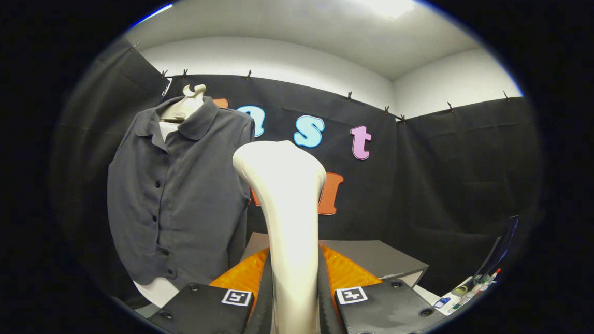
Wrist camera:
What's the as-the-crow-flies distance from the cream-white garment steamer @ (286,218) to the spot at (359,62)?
Estimated: 3.097 metres.
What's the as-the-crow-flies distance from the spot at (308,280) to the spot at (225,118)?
Estimated: 0.451 metres.
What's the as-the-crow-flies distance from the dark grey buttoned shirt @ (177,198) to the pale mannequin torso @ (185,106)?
Estimated: 0.304 metres.
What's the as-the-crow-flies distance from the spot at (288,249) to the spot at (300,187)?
Estimated: 0.056 metres.
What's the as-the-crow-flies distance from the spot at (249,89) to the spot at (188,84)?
Estimated: 0.578 metres.
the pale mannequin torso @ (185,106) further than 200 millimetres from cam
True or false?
True.
